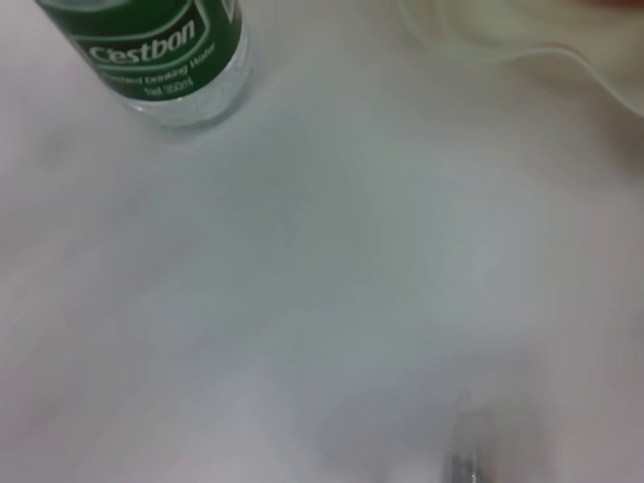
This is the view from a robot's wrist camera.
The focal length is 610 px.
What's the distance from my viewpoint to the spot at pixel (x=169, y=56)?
Around 19.6 centimetres.
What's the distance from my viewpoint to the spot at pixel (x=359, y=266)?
Around 22.7 centimetres.
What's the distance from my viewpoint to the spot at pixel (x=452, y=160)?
Around 23.5 centimetres.
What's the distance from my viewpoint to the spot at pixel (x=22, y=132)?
Around 25.4 centimetres.
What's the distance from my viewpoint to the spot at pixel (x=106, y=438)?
Around 21.9 centimetres.
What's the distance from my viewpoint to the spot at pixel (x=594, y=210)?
Around 22.6 centimetres.
